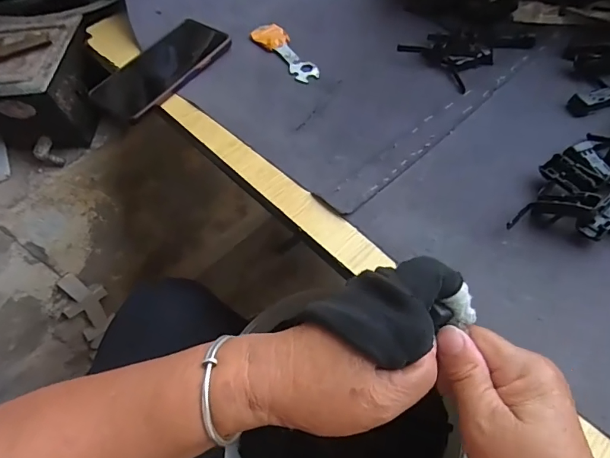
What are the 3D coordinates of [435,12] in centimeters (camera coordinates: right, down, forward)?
(15.9, -26.5, 53.5)

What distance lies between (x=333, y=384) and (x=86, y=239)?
0.583 meters

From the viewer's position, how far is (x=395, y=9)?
0.551 m

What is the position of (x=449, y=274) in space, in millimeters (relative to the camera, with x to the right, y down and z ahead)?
(80, 25, 242)

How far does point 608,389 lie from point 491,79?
319 mm

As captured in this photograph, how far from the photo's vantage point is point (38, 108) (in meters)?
0.534

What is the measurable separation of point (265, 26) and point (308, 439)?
52.2 cm

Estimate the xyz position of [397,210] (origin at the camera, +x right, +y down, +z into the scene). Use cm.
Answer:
(8.1, -1.6, 38.1)

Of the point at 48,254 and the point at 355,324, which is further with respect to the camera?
the point at 48,254

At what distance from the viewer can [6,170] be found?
1.921 feet

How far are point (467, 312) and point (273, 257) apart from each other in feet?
2.300

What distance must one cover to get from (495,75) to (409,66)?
3.61 inches

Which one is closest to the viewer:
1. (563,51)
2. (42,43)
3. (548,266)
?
(548,266)

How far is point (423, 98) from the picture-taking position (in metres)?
0.456

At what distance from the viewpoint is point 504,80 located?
46.3 cm

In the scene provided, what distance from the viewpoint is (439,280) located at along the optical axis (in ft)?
0.773

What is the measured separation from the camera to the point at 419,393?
0.227 meters

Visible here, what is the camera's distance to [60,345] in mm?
764

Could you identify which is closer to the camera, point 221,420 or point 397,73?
point 221,420

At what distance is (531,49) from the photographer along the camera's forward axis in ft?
1.594

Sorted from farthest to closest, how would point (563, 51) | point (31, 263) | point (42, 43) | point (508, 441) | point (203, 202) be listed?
point (203, 202) > point (31, 263) > point (42, 43) > point (563, 51) > point (508, 441)

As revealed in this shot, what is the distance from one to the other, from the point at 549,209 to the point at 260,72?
13.09 inches

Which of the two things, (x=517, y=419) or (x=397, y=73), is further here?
(x=397, y=73)
